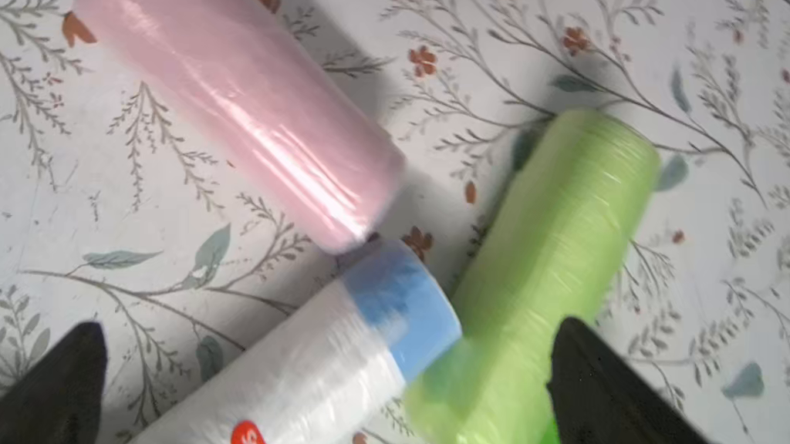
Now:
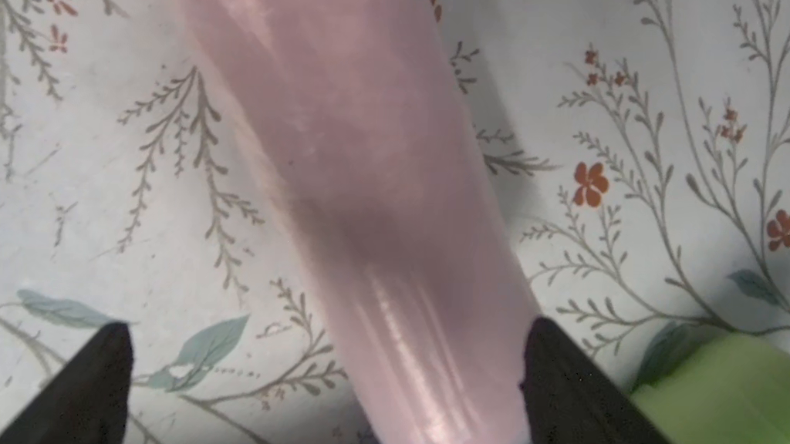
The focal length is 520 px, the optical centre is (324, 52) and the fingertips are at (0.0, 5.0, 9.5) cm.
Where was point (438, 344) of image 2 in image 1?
[313, 161]
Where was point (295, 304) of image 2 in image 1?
[257, 206]
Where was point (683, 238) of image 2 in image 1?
[505, 71]
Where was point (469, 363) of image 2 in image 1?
[334, 164]
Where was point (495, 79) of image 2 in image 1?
[332, 20]
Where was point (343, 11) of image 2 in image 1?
[189, 5]
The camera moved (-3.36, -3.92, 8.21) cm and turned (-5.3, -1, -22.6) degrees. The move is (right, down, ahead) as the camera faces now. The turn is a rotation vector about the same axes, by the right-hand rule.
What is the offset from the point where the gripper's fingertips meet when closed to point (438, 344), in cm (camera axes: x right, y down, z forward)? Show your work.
Match in image 1: (313, 161)
Lens distortion: small
With the camera's turn undone = (313, 161) rotated by (5.3, 1, 22.6) degrees = (291, 102)
Parallax in y = 102 - 344 = -242 px
Pixels from centre = 102 - 52 = 50 px
Depth = (focal length · move down - pixels from centre · move ahead) / parallax = (520 · (-3.92) - 50 · 8.21) / (-242) = (-2038.4 - 410.5) / (-242) = -2448.9 / (-242) = 10.1 cm
Right of the camera ≈ 2.2 cm
Down from the camera ≈ 5.3 cm
Offset = (right, down, depth) - fingertips = (2.2, 5.3, 10.1) - (0.0, 5.0, 9.5) = (2.2, 0.3, 0.6) cm
Between the fingers? maybe
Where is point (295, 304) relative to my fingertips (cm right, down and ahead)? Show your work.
Match in image 1: (257, 206)
Lens distortion: small
With the camera's turn undone = (257, 206) rotated by (5.3, 1, 22.6) degrees = (224, 121)
Parallax in y = 121 - 304 = -183 px
Pixels from centre = 121 - 52 = 69 px
Depth = (focal length · move down - pixels from centre · move ahead) / parallax = (520 · (-3.92) - 69 · 8.21) / (-183) = (-2038.4 - 566.49) / (-183) = -2604.89 / (-183) = 14.2 cm
Right of the camera ≈ -0.8 cm
Down from the camera ≈ 6.5 cm
Offset = (right, down, depth) - fingertips = (-0.8, 6.5, 14.2) - (0.0, 5.0, 9.5) = (-0.8, 1.5, 4.7) cm
Between the fingers? no
